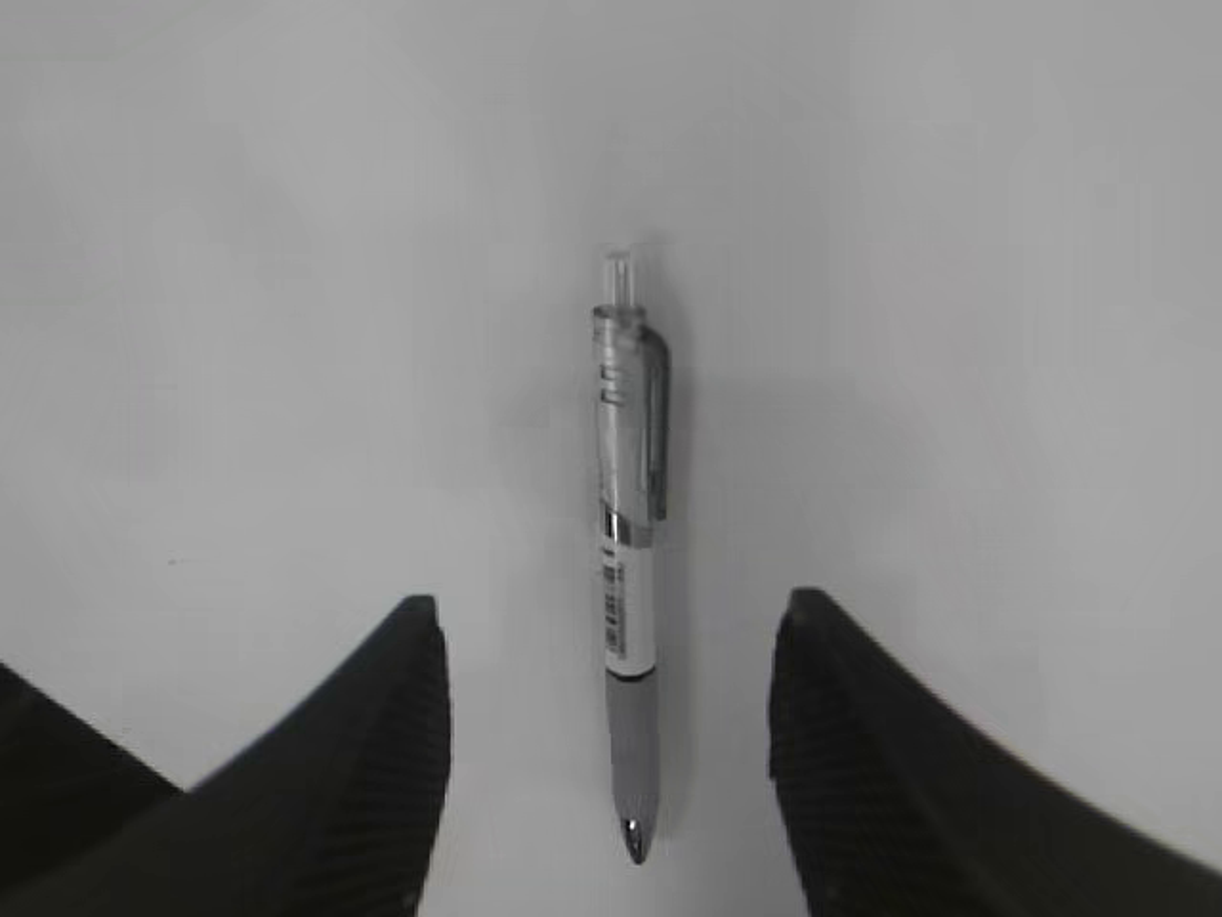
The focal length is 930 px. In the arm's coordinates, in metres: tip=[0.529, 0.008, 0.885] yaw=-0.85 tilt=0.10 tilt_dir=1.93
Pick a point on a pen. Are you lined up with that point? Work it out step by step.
Pen: pixel (631, 352)
Where the gripper would land: (633, 399)
Offset right in the picture: about -0.001 m
Offset up in the picture: about 0.010 m
Picture right, in the arm's axes = (cos(yaw), sin(yaw)) = (cos(-0.85), sin(-0.85)) = (0.660, -0.751)
Picture up, in the arm's axes = (-sin(yaw), cos(yaw)) = (0.751, 0.660)
Move = offset right * picture right + offset up * picture up = -0.001 * (0.660, -0.751) + 0.010 * (0.751, 0.660) = (0.007, 0.007) m
Target = tip + move = (0.529, 0.008) + (0.007, 0.007) = (0.536, 0.015) m
Distance to move = sqrt(0.007^2 + 0.007^2) = 0.010 m
Lined up (within 0.02 m)? 0.010 < 0.02, so yes
